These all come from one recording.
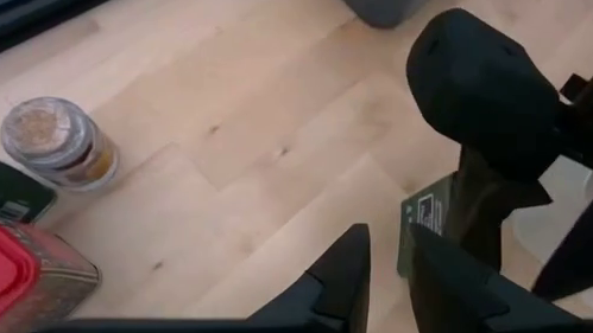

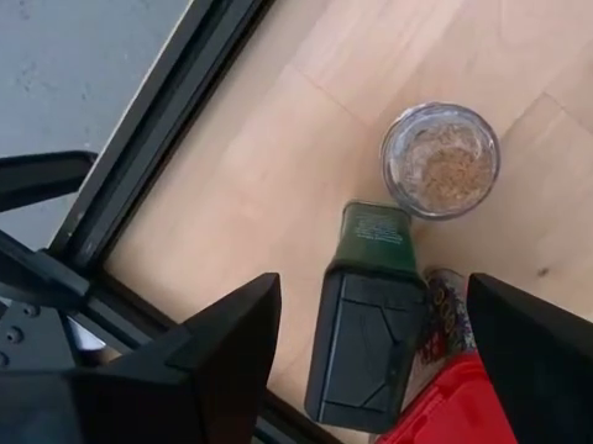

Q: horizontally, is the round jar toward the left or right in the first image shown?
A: Left
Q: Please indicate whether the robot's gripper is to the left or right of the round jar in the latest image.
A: Left
